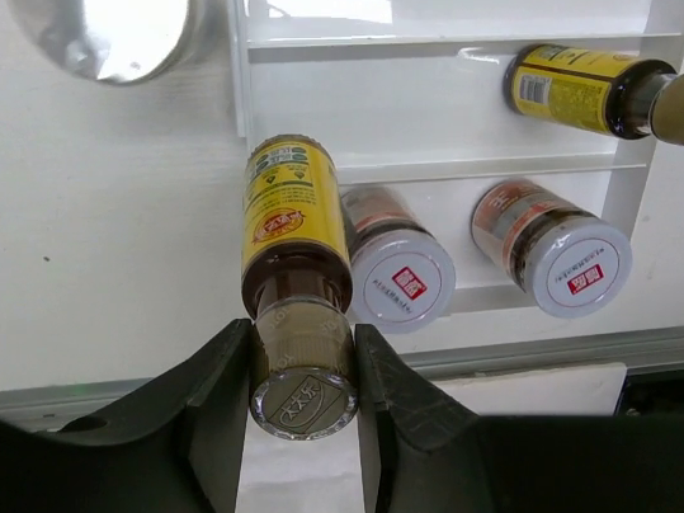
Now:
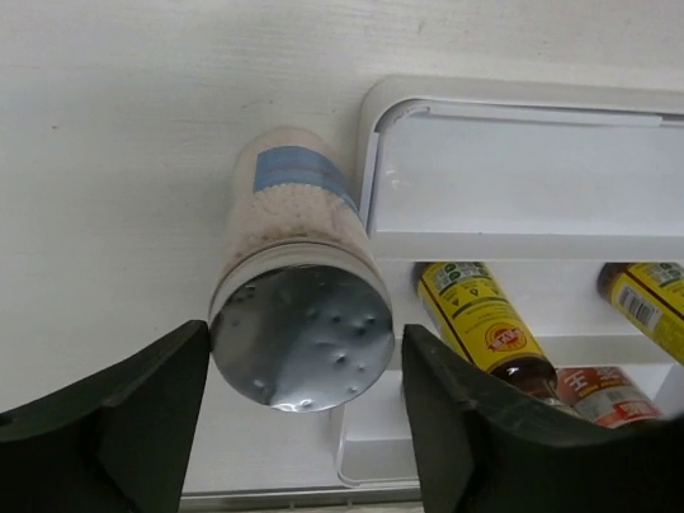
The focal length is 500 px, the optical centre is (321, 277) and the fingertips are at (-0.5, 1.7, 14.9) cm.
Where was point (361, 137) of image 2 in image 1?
out of view
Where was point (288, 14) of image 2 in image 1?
out of view
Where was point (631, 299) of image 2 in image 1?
[527, 84]
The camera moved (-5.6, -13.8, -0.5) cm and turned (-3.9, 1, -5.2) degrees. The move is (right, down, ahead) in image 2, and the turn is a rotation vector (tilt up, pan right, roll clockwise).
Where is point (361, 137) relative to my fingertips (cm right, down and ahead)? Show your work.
In image 1: out of view, so can't triangulate
Estimated depth ≈ 25.6 cm
Right of the camera = (x − centre x) × depth ÷ focal length = (361 − 321) × 25.6 ÷ 500 = 2.0 cm
Down from the camera = (y − centre y) × depth ÷ focal length = (137 − 277) × 25.6 ÷ 500 = -7.2 cm
Offset = (right, down, depth) − fingertips = (2.0, -7.2, 25.6) − (-0.5, 1.7, 14.9) = (2.5, -8.9, 10.7) cm
Between the fingers? no
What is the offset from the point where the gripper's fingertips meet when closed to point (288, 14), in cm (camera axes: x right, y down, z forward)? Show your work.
In image 1: out of view, so can't triangulate
Estimated depth ≈ 23.8 cm
Right of the camera = (x − centre x) × depth ÷ focal length = (288 − 321) × 23.8 ÷ 500 = -1.6 cm
Down from the camera = (y − centre y) × depth ÷ focal length = (14 − 277) × 23.8 ÷ 500 = -12.5 cm
Offset = (right, down, depth) − fingertips = (-1.6, -12.5, 23.8) − (-0.5, 1.7, 14.9) = (-1.1, -14.2, 8.9) cm
Between the fingers? no
